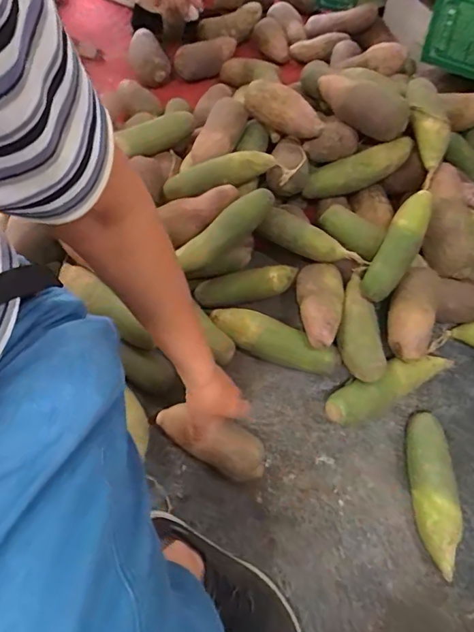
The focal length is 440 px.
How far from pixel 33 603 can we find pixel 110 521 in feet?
0.195

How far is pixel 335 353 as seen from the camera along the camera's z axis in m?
0.671

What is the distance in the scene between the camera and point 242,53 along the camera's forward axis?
3.694 ft

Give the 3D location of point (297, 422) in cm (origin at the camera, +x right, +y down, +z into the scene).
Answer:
(8.9, 15.8, 65.7)

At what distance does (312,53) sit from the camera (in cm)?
106.7

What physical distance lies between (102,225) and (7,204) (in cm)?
9.3

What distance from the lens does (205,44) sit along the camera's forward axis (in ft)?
3.469

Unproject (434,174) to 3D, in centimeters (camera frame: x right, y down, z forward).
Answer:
(32.3, -23.2, 72.4)

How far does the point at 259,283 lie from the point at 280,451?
27.2 centimetres

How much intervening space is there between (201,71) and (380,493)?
0.996 metres

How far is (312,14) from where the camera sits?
1.155 meters

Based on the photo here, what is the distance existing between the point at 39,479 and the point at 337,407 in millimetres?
443

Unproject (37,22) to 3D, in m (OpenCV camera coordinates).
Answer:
(-0.084, -0.124, 0.187)

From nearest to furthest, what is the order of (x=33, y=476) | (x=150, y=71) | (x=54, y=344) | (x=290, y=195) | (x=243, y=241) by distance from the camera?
1. (x=33, y=476)
2. (x=54, y=344)
3. (x=243, y=241)
4. (x=290, y=195)
5. (x=150, y=71)

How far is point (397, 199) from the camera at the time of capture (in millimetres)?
818

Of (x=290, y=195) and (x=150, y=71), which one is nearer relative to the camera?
(x=290, y=195)

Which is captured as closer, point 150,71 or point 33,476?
point 33,476

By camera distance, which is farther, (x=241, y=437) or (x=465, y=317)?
(x=465, y=317)

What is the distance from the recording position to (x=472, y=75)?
0.840 metres

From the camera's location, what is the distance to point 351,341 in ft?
2.117

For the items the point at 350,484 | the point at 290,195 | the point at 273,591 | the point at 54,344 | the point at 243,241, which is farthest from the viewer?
the point at 290,195

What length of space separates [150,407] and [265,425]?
17.2 cm

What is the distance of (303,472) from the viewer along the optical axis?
62.4cm
